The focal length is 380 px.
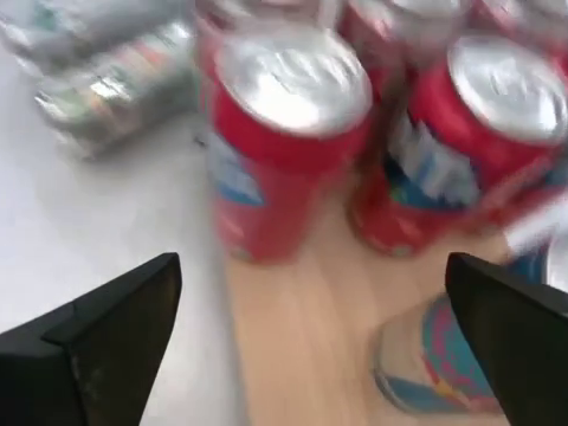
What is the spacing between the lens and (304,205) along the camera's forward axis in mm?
173

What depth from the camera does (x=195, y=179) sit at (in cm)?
30.0

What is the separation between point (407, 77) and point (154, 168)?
19.7cm

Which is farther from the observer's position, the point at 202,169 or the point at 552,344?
the point at 202,169

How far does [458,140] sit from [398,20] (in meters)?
0.07

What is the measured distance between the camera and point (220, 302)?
259 mm

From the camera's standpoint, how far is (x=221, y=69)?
0.13m

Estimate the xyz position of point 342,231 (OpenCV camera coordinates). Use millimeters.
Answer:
(38, 12, 248)

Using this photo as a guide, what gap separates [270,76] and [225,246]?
11.9 cm

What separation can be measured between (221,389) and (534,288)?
197 mm

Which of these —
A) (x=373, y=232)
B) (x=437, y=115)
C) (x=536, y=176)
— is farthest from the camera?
(x=373, y=232)

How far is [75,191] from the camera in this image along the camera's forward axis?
27.9cm

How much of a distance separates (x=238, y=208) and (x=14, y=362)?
13.8 cm

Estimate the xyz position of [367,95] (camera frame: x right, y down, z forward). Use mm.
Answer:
(30, -43, 140)

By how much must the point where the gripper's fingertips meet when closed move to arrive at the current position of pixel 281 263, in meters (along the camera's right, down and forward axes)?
(-0.010, 0.011, 0.122)

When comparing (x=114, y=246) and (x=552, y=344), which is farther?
(x=114, y=246)

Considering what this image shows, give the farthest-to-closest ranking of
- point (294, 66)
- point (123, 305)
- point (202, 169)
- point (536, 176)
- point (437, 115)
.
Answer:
1. point (202, 169)
2. point (536, 176)
3. point (437, 115)
4. point (294, 66)
5. point (123, 305)

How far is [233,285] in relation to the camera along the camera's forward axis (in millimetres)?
221

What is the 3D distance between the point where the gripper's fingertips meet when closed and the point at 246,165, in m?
0.06

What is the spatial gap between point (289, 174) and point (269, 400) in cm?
12.2

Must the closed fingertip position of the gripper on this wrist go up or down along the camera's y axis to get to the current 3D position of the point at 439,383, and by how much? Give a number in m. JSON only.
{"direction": "down", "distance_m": 0.051}

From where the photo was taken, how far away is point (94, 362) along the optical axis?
6.2 centimetres

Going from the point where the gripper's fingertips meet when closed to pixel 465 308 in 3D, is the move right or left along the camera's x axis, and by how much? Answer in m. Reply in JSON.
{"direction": "right", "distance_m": 0.040}

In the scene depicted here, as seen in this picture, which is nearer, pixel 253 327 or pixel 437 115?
pixel 437 115

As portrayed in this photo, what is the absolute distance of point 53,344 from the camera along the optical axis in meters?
0.06

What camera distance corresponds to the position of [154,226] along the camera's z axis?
0.906 feet

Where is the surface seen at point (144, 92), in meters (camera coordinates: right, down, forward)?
(-0.101, -0.088, 0.277)
